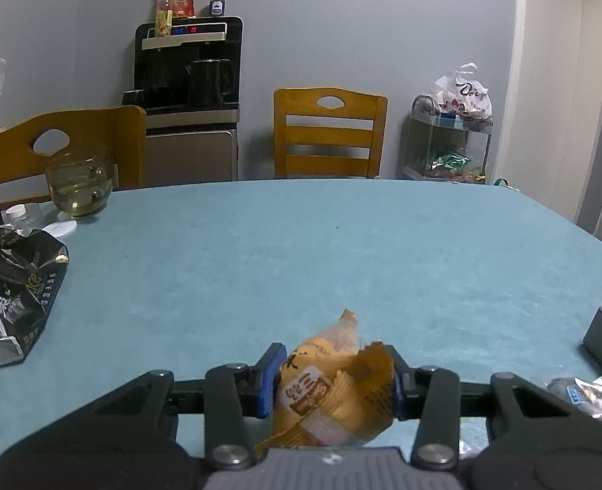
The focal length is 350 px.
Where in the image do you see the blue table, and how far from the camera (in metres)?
(324,246), 0.370 metres

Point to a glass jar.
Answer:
[79, 182]

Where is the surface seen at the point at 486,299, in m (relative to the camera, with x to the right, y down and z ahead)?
(0.172, 0.049, 0.287)

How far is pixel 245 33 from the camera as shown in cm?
116.9

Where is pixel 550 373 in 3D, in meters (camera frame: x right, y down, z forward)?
(0.187, 0.095, 0.198)

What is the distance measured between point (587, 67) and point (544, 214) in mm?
2077

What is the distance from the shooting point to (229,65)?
3.722 feet

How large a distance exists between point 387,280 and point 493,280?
11.9cm

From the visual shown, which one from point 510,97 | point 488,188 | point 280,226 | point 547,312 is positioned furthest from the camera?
point 510,97

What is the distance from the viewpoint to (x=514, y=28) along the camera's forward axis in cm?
126.6

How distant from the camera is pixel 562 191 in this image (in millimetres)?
1895

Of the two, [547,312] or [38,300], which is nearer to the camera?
[38,300]

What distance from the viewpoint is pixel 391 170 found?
5.060ft

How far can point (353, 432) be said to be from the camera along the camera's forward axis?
0.109m

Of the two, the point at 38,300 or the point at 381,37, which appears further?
the point at 381,37

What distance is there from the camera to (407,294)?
29.3cm

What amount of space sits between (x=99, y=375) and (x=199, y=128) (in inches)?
37.10

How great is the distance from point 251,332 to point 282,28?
1.314 metres

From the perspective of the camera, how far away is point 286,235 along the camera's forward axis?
393 mm
